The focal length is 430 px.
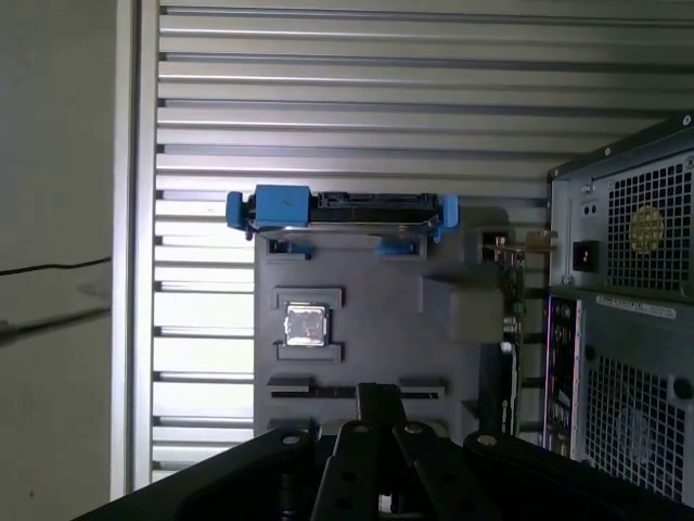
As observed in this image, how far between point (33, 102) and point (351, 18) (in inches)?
46.85

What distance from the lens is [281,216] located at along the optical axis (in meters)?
0.212

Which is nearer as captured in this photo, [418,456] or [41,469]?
[418,456]

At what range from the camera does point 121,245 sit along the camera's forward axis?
367 mm

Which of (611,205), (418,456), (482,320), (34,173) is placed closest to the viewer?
(418,456)

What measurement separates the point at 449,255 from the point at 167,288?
9.64 inches

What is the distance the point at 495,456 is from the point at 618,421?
0.224 meters

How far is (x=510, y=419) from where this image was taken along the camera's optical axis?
294mm

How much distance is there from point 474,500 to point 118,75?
1.364 ft

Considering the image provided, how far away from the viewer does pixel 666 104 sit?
14.48 inches

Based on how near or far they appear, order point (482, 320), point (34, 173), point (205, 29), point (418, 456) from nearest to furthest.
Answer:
1. point (418, 456)
2. point (482, 320)
3. point (205, 29)
4. point (34, 173)

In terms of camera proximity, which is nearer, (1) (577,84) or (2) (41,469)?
(1) (577,84)

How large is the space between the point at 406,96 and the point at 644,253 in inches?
8.64

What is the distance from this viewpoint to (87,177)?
116.2 cm

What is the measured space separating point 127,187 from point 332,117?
18.6 cm

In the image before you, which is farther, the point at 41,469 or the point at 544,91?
the point at 41,469

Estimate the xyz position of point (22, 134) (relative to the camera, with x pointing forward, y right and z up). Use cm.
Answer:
(115.6, -88.8, 35.7)

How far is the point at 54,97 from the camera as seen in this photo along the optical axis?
3.798 feet

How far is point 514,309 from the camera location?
295 mm

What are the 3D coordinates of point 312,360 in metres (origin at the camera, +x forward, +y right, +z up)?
(0.362, -0.029, -0.081)

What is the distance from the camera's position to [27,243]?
116.4 centimetres

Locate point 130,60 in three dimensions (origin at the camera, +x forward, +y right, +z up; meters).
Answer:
(0.363, -0.186, 0.175)

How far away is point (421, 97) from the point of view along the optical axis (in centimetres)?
36.9
